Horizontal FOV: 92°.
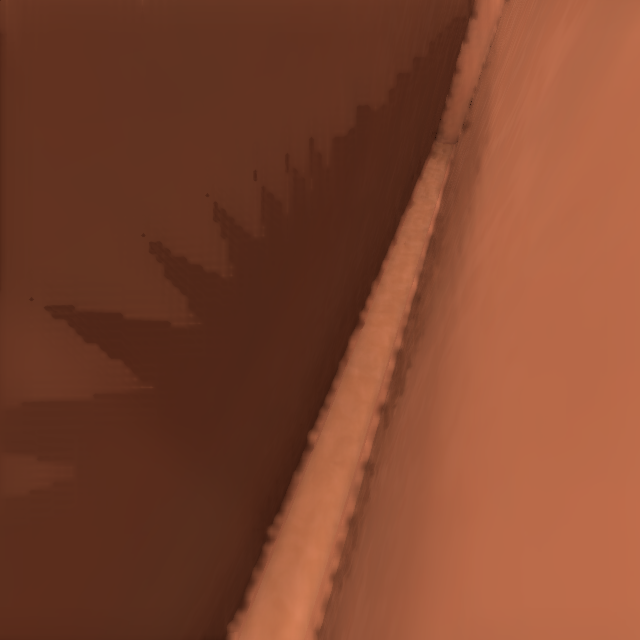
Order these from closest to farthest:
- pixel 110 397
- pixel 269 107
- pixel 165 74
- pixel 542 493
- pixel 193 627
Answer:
pixel 542 493 → pixel 165 74 → pixel 110 397 → pixel 269 107 → pixel 193 627

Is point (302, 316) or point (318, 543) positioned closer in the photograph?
point (302, 316)

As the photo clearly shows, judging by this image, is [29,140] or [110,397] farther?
[110,397]

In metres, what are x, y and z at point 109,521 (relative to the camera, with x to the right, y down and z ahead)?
(-0.099, 0.095, 0.144)

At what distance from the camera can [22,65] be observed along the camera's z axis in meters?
0.069

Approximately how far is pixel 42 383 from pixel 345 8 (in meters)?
0.280

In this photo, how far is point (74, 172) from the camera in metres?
0.086

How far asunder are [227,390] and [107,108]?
174mm

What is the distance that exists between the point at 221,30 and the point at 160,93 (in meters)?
0.042

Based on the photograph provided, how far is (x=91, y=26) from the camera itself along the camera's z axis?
79 millimetres

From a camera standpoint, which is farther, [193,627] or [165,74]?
[193,627]

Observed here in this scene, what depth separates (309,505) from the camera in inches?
25.04

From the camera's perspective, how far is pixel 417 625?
0.121 meters

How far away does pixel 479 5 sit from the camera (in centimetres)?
146.9

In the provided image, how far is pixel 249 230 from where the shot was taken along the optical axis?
0.598ft

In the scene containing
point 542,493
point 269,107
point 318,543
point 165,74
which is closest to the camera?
point 542,493

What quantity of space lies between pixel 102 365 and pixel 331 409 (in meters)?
0.698

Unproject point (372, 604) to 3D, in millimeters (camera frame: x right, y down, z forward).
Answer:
(35, 190, 206)

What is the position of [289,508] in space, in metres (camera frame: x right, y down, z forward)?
(-0.063, 0.386, 0.631)

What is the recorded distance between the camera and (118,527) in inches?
5.99

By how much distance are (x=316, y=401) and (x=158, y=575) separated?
0.447 metres

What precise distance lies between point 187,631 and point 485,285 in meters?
0.420

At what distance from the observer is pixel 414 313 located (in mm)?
733
